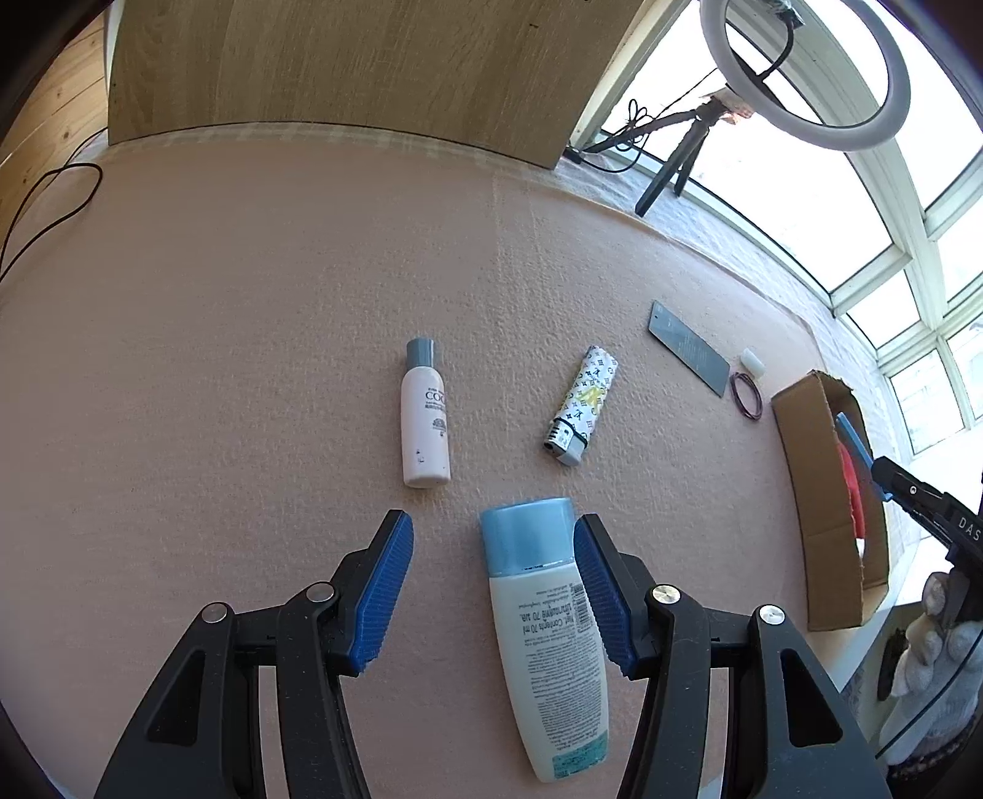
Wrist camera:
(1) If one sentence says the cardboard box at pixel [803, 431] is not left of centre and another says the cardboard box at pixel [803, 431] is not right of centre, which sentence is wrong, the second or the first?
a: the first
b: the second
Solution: b: the second
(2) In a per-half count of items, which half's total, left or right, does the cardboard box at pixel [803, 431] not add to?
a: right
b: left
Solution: b: left
